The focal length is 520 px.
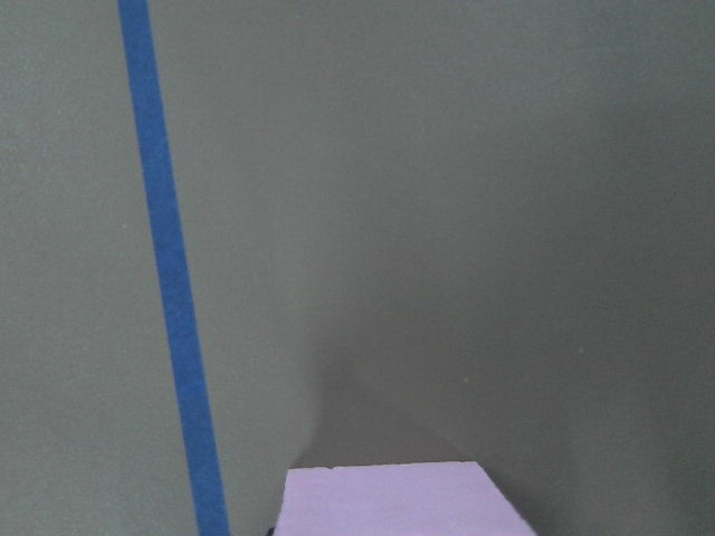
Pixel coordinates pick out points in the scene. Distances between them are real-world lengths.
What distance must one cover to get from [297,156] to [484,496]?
0.12m

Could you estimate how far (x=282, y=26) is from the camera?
0.18 meters

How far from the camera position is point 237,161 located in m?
0.18

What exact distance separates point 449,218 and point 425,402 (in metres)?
0.06

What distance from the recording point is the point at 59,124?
18.0cm

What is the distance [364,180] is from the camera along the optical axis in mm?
176

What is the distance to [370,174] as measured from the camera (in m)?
0.18

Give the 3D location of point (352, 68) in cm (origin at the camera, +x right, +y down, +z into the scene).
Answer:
(-0.2, -6.9, 17.9)

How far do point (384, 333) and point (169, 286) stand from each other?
75 millimetres

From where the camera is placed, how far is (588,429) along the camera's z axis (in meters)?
0.17

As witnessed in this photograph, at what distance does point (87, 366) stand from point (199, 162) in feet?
0.26

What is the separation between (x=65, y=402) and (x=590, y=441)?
0.17 meters

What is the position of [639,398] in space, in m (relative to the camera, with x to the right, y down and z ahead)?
(0.094, 0.043, 0.172)

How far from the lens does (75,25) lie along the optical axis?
18.3cm

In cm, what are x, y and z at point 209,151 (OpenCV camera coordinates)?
(-5.0, -4.1, 17.7)

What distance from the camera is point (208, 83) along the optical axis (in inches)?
7.02

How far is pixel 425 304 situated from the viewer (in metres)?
0.17

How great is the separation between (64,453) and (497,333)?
14.9cm
